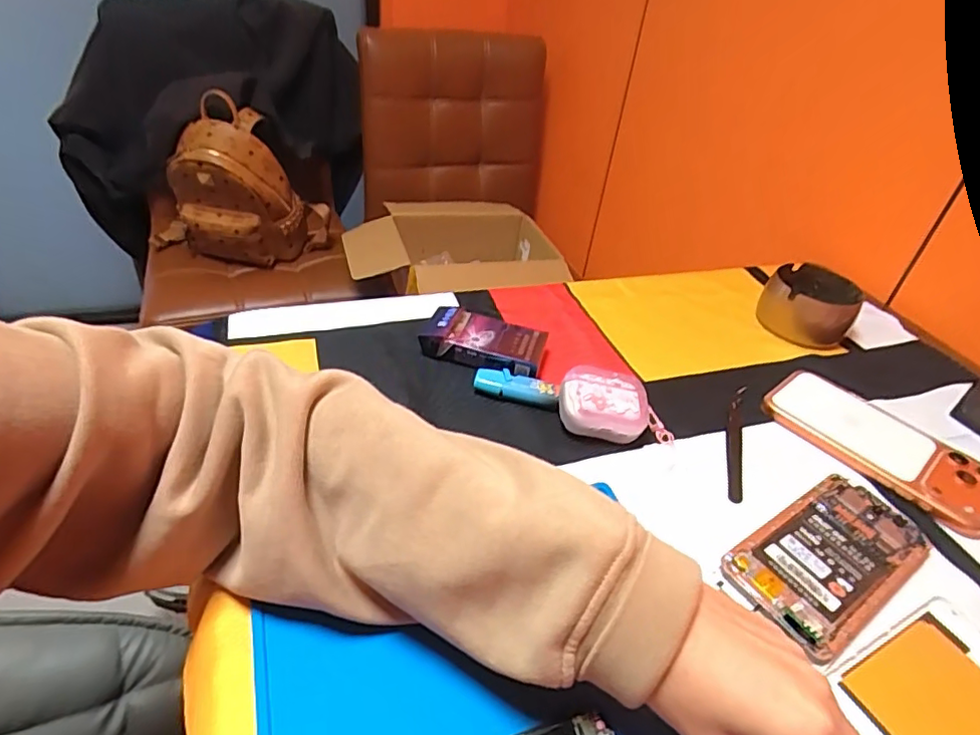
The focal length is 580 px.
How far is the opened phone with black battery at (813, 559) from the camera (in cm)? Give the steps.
Edges: (879, 498), (767, 618)
Real size across the line of sight ≈ 10.2 cm
Apparent size = √((879 - 767)² + (618 - 498)²) = 164 px
Depth = focal length × real size / apparent size = 580 × 10.2 / 164 = 36.1 cm
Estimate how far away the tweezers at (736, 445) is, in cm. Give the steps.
Edges: (737, 388), (732, 502)
Real size across the line of sight ≈ 8.7 cm
Apparent size = √((737 - 732)² + (502 - 388)²) = 114 px
Depth = focal length × real size / apparent size = 580 × 8.7 / 114 = 44.3 cm
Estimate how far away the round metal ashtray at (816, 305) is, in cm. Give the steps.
Edges: (765, 283), (851, 326)
Real size across the line of sight ≈ 9.7 cm
Apparent size = √((851 - 765)² + (326 - 283)²) = 96 px
Depth = focal length × real size / apparent size = 580 × 9.7 / 96 = 58.6 cm
